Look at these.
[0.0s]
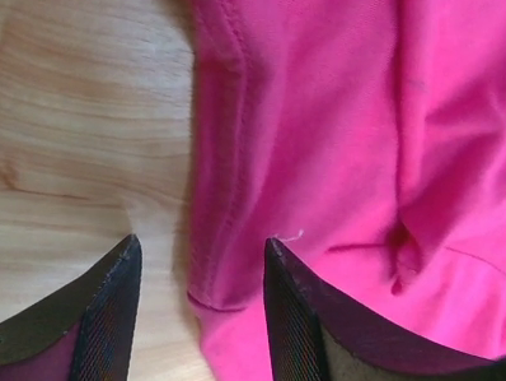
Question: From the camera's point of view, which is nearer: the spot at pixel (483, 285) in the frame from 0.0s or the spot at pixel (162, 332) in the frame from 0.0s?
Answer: Between the spot at pixel (483, 285) in the frame from 0.0s and the spot at pixel (162, 332) in the frame from 0.0s, the one closer to the camera is the spot at pixel (162, 332) in the frame from 0.0s.

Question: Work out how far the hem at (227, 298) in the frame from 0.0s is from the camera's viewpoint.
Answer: From the look of it, the hem at (227, 298) in the frame from 0.0s is 6.4 inches from the camera.

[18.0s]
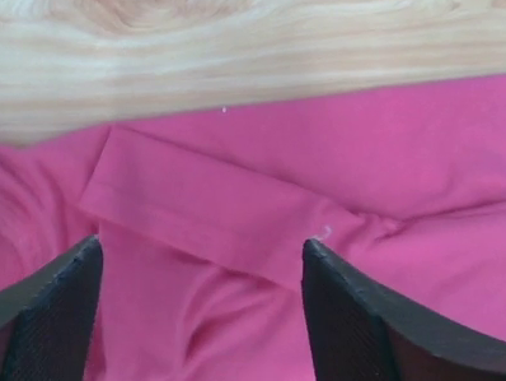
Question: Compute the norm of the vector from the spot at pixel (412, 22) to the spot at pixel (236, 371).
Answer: The distance of the spot at pixel (412, 22) from the spot at pixel (236, 371) is about 9.8 inches.

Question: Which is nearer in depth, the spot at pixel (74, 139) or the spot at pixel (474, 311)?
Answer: Comparing how far the spot at pixel (74, 139) and the spot at pixel (474, 311) are from the camera, the nearer is the spot at pixel (74, 139).

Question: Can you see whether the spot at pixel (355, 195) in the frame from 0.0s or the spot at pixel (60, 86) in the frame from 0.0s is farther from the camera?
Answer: Given the spot at pixel (355, 195) in the frame from 0.0s and the spot at pixel (60, 86) in the frame from 0.0s, the farther one from the lens is the spot at pixel (355, 195) in the frame from 0.0s.

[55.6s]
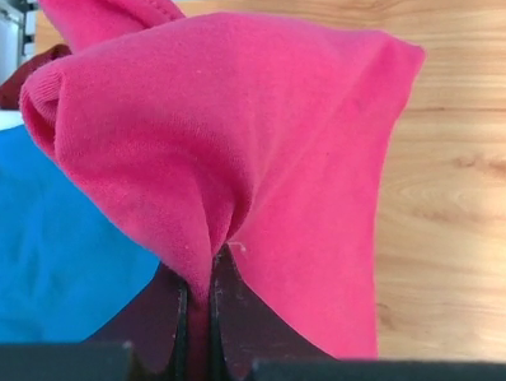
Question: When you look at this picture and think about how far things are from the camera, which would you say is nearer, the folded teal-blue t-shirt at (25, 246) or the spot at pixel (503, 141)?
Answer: Depth-wise, of the folded teal-blue t-shirt at (25, 246) and the spot at pixel (503, 141), the nearer is the folded teal-blue t-shirt at (25, 246).

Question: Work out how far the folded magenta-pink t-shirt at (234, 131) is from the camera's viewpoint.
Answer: The folded magenta-pink t-shirt at (234, 131) has a depth from the camera of 4.9 inches.

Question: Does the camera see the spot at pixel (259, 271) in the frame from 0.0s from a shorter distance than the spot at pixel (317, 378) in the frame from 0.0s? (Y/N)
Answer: N

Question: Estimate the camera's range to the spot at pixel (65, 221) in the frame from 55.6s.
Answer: In camera coordinates, the spot at pixel (65, 221) in the frame from 55.6s has a depth of 11.1 inches.

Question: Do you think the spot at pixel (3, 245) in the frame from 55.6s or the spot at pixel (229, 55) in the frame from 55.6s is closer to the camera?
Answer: Of the spot at pixel (3, 245) in the frame from 55.6s and the spot at pixel (229, 55) in the frame from 55.6s, the lower depth value goes to the spot at pixel (229, 55) in the frame from 55.6s.

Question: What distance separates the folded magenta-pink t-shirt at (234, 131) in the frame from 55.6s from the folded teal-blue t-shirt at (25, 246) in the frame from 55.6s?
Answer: In the real scene, the folded magenta-pink t-shirt at (234, 131) in the frame from 55.6s and the folded teal-blue t-shirt at (25, 246) in the frame from 55.6s are separated by 8.2 inches, point to point.

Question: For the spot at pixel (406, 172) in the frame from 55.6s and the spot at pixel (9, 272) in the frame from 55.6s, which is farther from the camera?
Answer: Of the spot at pixel (406, 172) in the frame from 55.6s and the spot at pixel (9, 272) in the frame from 55.6s, the one farther from the camera is the spot at pixel (406, 172) in the frame from 55.6s.

